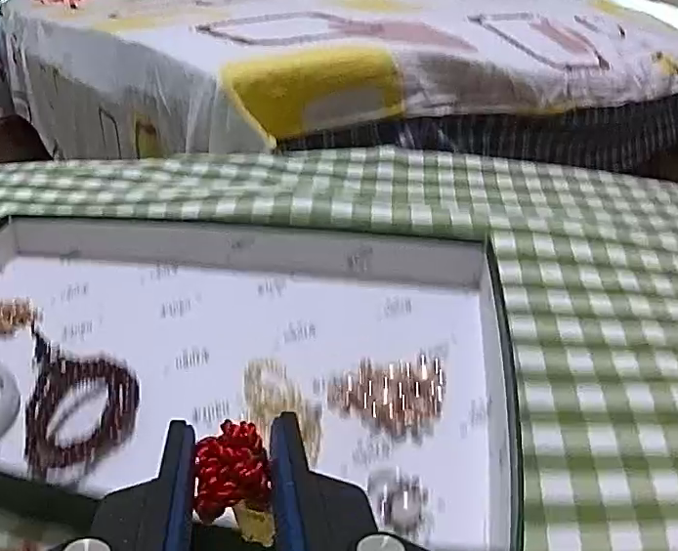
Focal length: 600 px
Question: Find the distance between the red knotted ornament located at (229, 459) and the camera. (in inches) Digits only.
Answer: 4.5

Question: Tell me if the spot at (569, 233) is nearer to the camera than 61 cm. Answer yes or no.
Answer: yes

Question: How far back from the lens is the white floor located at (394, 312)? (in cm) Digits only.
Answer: 33.3

